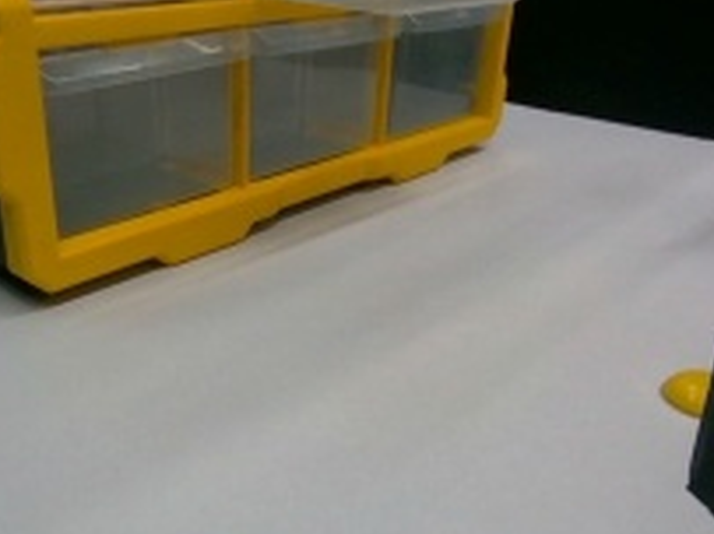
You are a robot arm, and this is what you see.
### Please report the distance between the lens and the spot at [33, 532]. [centimetres] Roughly is fine.
about 20 cm

### Is it the spot at [582, 194] or the spot at [167, 303] that's closer to the camera?
the spot at [167, 303]

### Is the separation between the organizer at [240, 86] and the camera under 70 cm?
yes

